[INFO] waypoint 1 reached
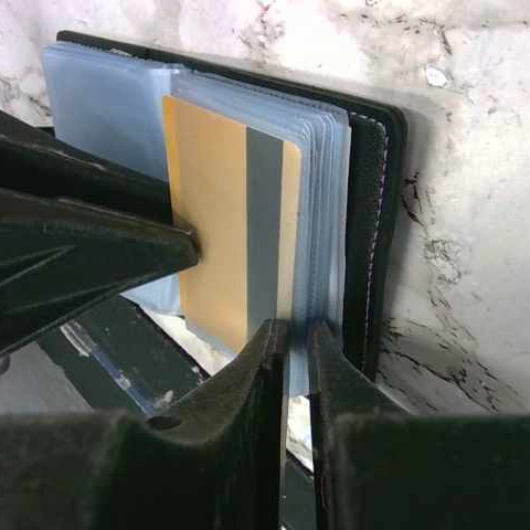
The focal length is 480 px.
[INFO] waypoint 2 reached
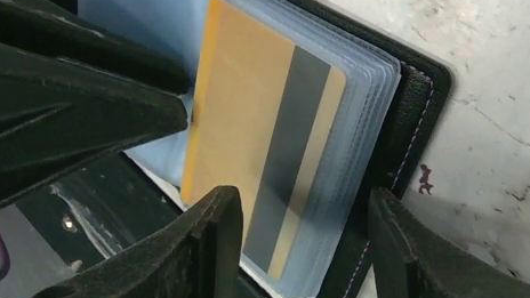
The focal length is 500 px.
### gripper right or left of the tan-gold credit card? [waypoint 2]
right

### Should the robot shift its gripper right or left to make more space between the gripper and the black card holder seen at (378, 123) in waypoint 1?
left

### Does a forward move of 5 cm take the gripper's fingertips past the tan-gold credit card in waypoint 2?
yes

